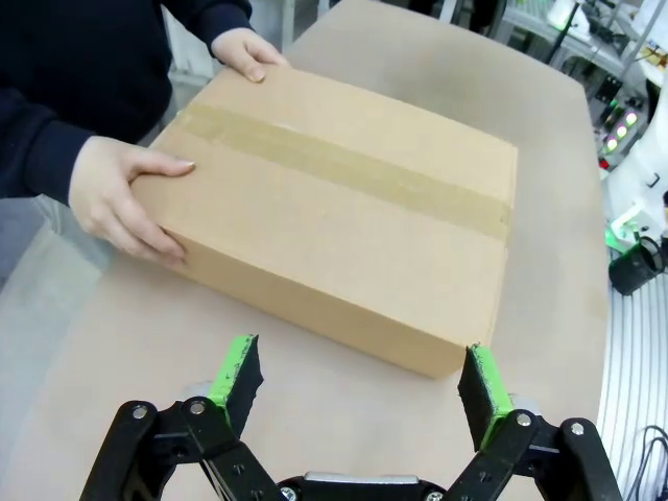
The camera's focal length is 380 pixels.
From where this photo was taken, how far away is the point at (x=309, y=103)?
37.8 centimeters
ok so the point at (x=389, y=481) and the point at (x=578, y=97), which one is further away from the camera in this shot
the point at (x=578, y=97)
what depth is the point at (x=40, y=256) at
128.9 centimeters
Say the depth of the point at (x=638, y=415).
46.0 centimeters
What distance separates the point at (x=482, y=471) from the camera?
7.3 centimeters
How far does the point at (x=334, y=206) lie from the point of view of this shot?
31.5 centimeters
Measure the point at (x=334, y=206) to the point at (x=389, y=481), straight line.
25.7 centimeters
